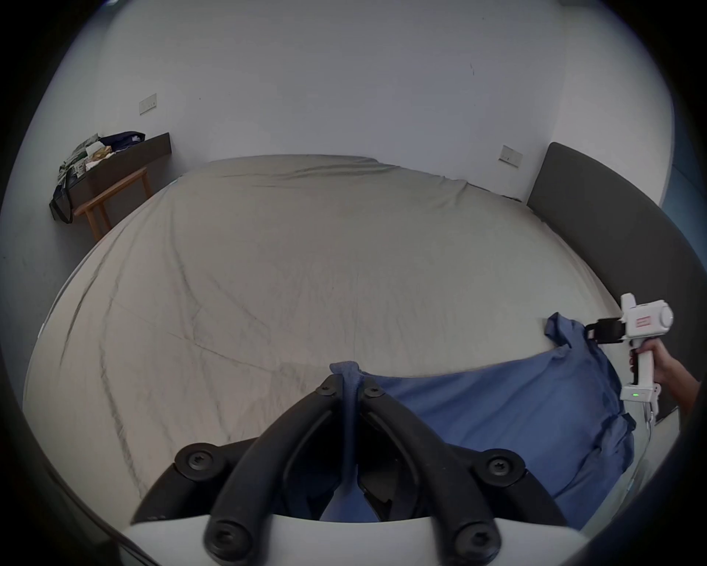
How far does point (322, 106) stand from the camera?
0.74m

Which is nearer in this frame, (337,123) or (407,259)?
(407,259)

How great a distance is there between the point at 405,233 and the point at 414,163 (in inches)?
29.19

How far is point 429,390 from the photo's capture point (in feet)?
0.68

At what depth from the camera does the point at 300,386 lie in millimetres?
204

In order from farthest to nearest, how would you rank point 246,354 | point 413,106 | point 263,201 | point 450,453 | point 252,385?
point 413,106 > point 263,201 > point 246,354 > point 252,385 > point 450,453

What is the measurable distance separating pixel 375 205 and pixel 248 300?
41.2 cm

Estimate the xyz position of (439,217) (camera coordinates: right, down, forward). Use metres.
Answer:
(0.247, -0.193, 0.551)

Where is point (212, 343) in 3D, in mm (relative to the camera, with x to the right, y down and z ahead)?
(-177, 74, 218)

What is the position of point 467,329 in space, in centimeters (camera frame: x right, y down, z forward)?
(17.2, 6.8, 28.3)

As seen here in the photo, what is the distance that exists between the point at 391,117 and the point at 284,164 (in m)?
0.55

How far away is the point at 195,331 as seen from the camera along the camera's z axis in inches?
8.80

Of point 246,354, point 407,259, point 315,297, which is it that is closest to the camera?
point 246,354

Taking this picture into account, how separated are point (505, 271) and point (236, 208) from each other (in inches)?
26.62

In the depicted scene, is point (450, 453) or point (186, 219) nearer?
point (450, 453)

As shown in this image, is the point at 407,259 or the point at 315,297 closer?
the point at 315,297

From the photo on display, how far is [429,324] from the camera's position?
283mm

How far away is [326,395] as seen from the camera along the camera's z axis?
8.5cm

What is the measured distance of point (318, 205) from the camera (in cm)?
50.0

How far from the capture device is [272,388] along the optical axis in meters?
0.20

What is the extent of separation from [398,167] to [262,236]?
84.7cm

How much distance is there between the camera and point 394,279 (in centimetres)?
34.1

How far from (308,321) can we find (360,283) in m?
0.10
